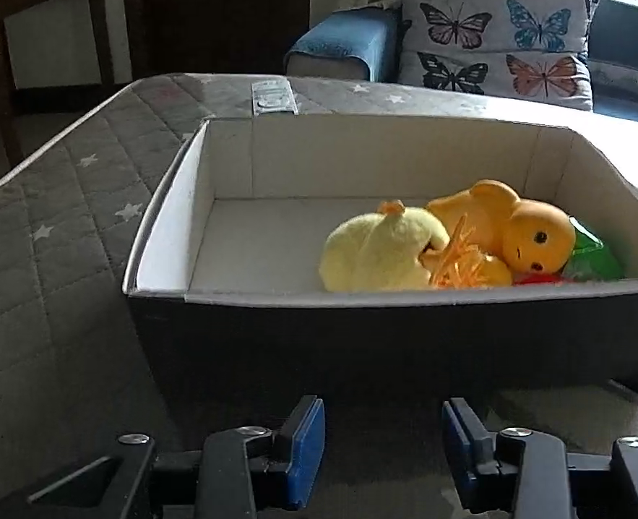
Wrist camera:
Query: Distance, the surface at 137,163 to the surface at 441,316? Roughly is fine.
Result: 363 mm
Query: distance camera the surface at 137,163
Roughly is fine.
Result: 480 mm
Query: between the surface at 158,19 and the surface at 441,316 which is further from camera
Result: The surface at 158,19
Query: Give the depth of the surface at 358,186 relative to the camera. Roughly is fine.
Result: 394 mm
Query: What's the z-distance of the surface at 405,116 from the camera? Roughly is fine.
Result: 363 mm
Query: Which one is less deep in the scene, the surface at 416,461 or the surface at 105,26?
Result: The surface at 416,461
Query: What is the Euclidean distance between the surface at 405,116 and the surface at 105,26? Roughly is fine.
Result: 2296 mm
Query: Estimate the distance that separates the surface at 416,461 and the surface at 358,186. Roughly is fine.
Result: 220 mm
